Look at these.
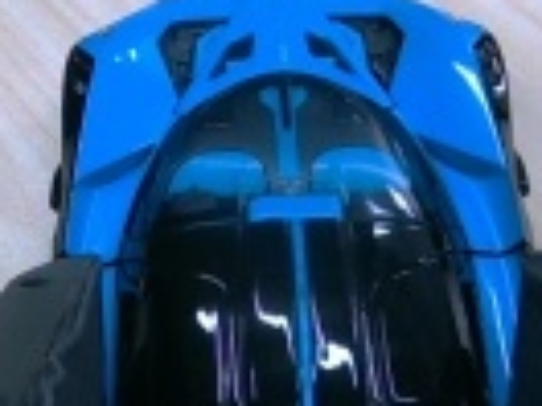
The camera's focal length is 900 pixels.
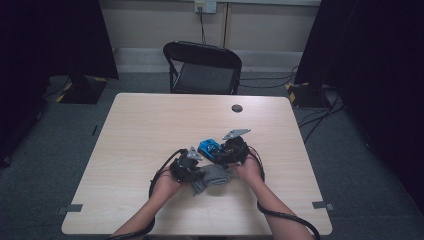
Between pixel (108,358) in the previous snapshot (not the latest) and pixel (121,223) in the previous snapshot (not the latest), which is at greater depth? Pixel (121,223) in the previous snapshot (not the latest).
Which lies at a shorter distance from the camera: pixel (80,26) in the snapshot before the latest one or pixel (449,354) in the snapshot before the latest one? Pixel (449,354) in the snapshot before the latest one.
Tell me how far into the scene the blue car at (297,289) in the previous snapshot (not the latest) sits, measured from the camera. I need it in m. 0.102 metres.
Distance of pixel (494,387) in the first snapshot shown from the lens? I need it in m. 0.091 metres.
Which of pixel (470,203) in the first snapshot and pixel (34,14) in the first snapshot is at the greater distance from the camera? Pixel (34,14) in the first snapshot.
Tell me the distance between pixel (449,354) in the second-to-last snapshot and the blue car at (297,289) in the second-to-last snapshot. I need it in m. 0.022 metres.
